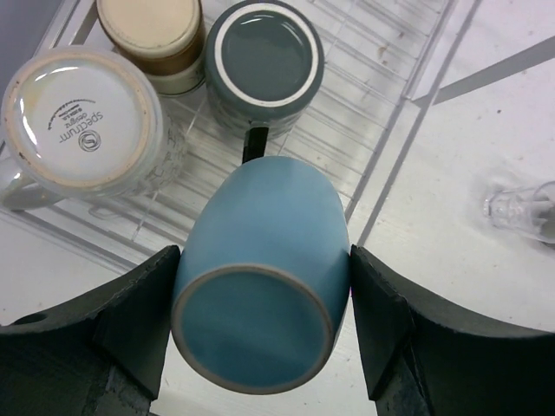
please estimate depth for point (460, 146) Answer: Somewhere near 40 centimeters.
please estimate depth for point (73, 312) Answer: Somewhere near 8 centimeters.
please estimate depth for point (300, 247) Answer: Somewhere near 12 centimeters.
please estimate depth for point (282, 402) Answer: Somewhere near 38 centimeters.
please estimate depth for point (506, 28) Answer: Somewhere near 41 centimeters.
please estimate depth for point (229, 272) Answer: Somewhere near 11 centimeters.
